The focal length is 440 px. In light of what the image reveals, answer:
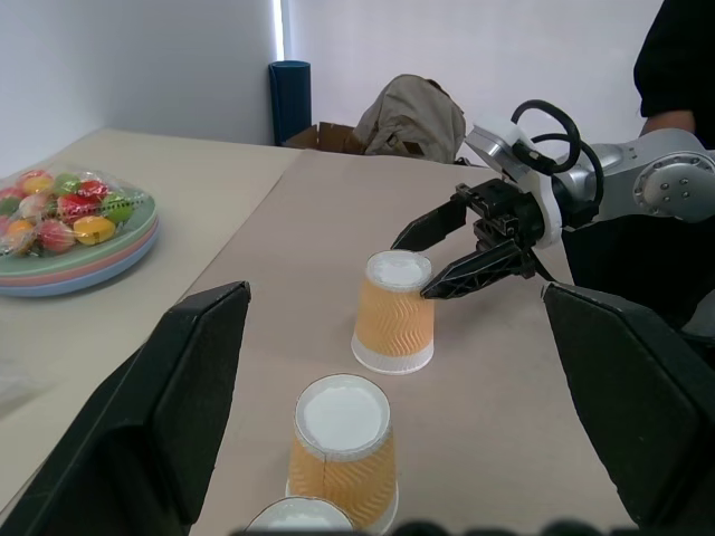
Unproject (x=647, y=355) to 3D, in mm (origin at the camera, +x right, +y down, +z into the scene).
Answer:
(45, 13, 67)

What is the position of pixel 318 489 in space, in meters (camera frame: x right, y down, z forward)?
(-0.020, 0.118, 0.234)

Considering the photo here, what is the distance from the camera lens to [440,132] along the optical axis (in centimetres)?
120.5

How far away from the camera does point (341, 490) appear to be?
231mm

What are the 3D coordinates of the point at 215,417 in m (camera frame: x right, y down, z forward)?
(-0.025, 0.026, 0.078)

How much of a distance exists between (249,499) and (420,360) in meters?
0.166

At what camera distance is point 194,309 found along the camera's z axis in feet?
0.252

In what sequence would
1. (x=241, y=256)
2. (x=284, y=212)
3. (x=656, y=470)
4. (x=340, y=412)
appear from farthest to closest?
(x=284, y=212) → (x=241, y=256) → (x=340, y=412) → (x=656, y=470)

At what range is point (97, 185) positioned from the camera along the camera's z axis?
0.470m

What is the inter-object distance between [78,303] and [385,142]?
986 millimetres

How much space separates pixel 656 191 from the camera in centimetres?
34.2

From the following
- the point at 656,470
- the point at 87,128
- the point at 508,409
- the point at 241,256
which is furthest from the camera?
the point at 87,128

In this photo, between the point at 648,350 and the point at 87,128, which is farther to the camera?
the point at 87,128

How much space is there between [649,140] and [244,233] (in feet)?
1.406

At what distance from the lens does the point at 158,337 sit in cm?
7.1

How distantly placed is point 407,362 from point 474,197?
0.488 feet

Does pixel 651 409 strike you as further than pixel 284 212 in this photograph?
No

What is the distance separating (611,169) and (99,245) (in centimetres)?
48.8

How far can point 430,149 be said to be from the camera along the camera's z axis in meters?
1.218

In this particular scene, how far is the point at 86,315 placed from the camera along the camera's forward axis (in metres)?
0.419

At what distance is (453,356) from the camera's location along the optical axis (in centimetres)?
38.2

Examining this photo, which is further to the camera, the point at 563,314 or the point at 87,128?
the point at 87,128

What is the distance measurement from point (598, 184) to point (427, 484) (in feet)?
0.840
